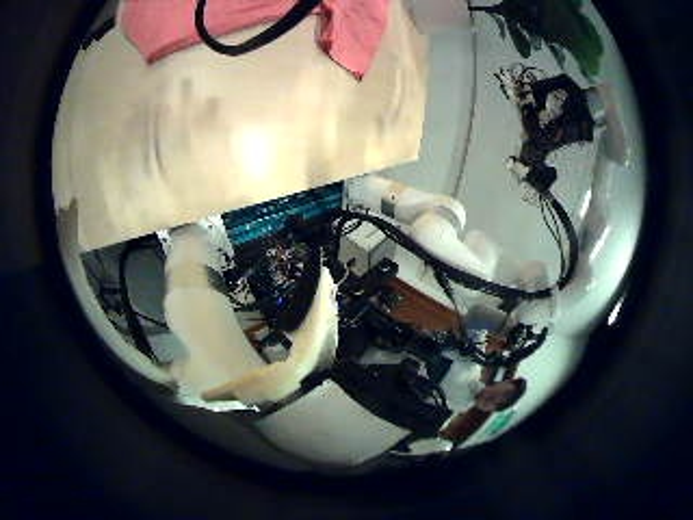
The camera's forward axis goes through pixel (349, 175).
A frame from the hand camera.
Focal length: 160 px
I'd like to know the distance between the spot at (440, 176) and the spot at (384, 61). Measure in centimeters. Leave out the unit.
94.4

I'd like to know the distance between the spot at (349, 172) and the spot at (371, 219). Measure in centimeters. Leave out the unit.
14.2

I'd like to know the distance between the spot at (390, 92) and the spot at (419, 161). Measure in centimeters. Leave out the unit.
84.0

the spot at (384, 61) further than 96 cm from cam
(yes/no)
no

what is distance of the spot at (419, 161) to the camera
Measure in centimeters. Leave out the unit.
117.7

Order the spot at (440, 176) and the spot at (310, 144) by distance to the camera: which is closest?
spot at (310, 144)

